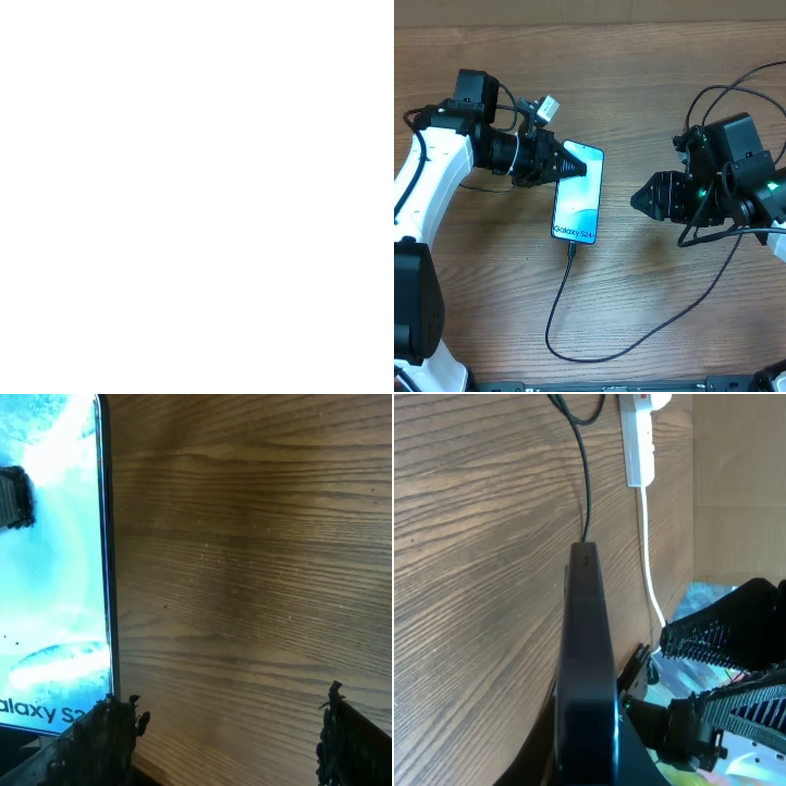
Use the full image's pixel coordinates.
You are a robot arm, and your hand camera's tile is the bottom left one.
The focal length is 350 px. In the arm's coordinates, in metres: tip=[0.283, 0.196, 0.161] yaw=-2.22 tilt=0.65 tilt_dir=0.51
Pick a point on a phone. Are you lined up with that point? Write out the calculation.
Phone: pixel (28, 590)
Spot straight below the gripper: (382, 604)
Offset right in the picture ≈ -0.102 m
Offset up in the picture ≈ 0.023 m
Picture right, in the arm's axes = (cos(yaw), sin(yaw)) = (cos(-2.22), sin(-2.22)) = (-0.605, -0.797)
Picture up, in the arm's axes = (-sin(yaw), cos(yaw)) = (0.797, -0.605)
Move = offset right × picture right + offset up × picture up = -0.102 × (-0.605, -0.797) + 0.023 × (0.797, -0.605) = (0.080, 0.067) m
New position = tip + move = (0.283, 0.196) + (0.080, 0.067) = (0.363, 0.263) m
Length of the move = √(0.080² + 0.067²) = 0.104 m
Lined up (within 0.02 m)? 0.104 ≥ 0.02, so no
